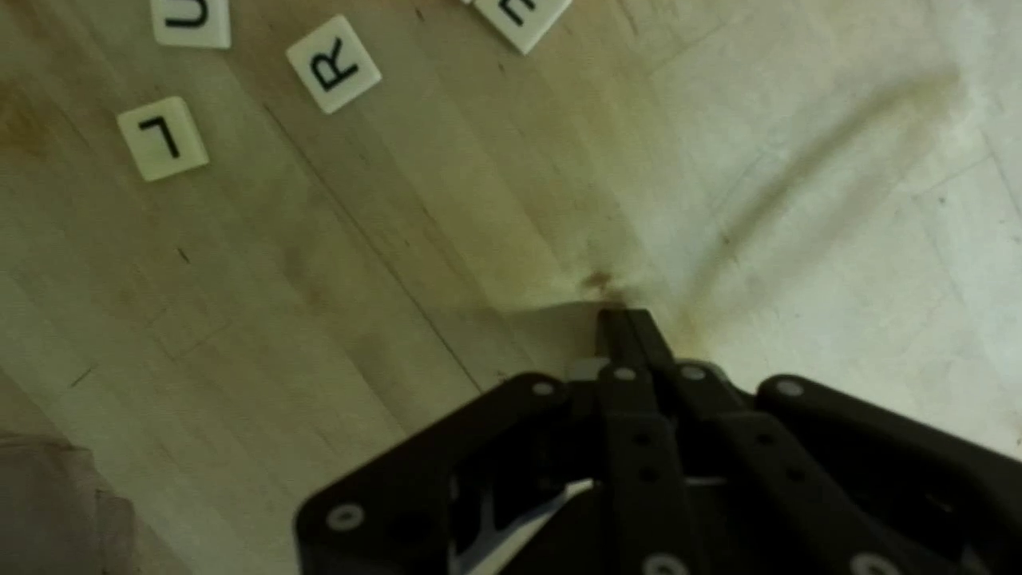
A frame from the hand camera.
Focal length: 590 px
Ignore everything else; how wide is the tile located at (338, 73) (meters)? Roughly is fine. 0.02
